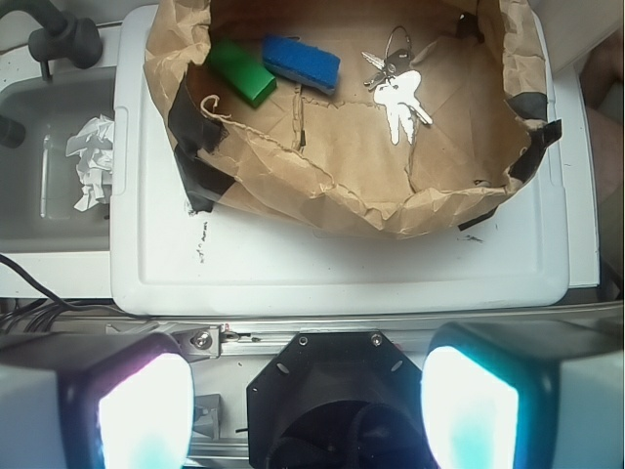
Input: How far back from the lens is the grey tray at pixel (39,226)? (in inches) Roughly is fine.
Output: about 12 in
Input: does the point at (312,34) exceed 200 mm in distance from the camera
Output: yes
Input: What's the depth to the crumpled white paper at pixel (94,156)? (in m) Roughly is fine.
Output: about 0.30 m
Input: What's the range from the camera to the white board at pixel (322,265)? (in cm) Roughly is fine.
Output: about 28 cm
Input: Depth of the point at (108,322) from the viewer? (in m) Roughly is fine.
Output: about 0.29 m
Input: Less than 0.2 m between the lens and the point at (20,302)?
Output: no
